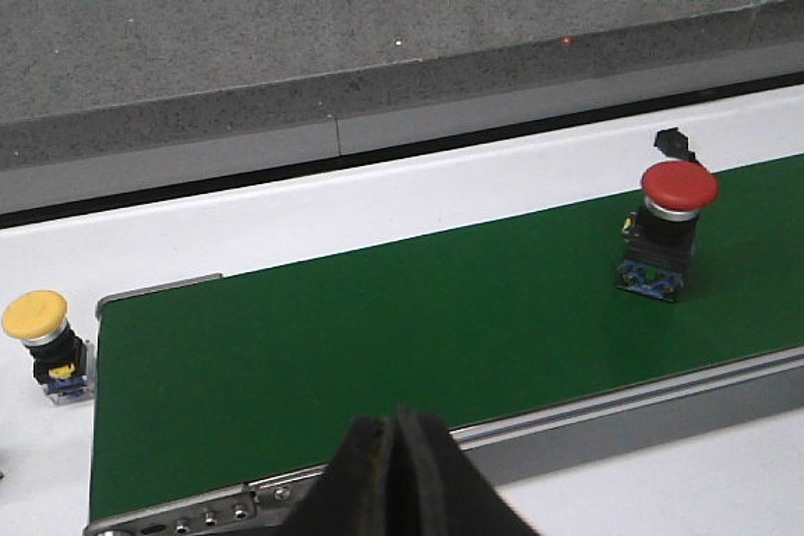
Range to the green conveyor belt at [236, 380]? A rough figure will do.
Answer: approximately 38 centimetres
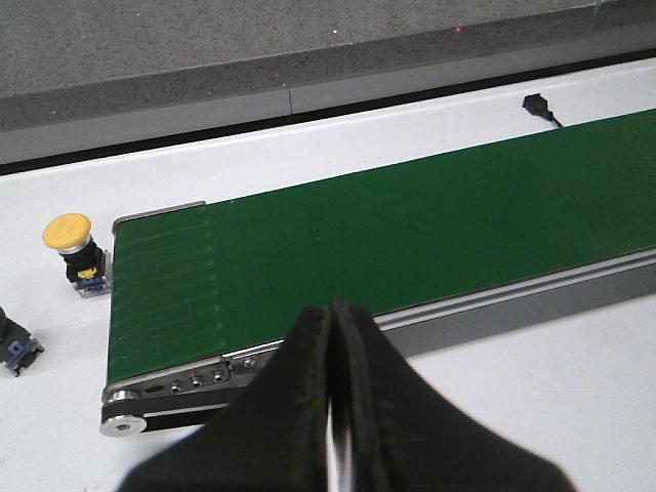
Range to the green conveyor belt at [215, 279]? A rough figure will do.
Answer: approximately 39 centimetres
